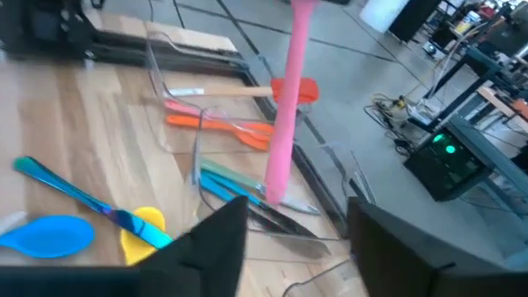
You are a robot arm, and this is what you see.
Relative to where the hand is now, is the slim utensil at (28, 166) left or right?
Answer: left
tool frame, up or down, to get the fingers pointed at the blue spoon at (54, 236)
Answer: down
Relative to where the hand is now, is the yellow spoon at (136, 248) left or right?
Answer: left
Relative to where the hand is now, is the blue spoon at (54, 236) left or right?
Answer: left
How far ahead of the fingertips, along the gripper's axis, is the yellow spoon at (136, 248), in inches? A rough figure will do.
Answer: 7 inches
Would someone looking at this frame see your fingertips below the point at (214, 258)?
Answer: no
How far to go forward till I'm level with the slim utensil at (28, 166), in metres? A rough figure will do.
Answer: 0.21 metres
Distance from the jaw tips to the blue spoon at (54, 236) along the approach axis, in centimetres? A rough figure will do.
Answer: 15 centimetres
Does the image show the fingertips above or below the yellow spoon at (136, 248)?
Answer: above
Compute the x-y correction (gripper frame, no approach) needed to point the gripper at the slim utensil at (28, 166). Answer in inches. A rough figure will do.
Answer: 11 inches left; 3 inches down
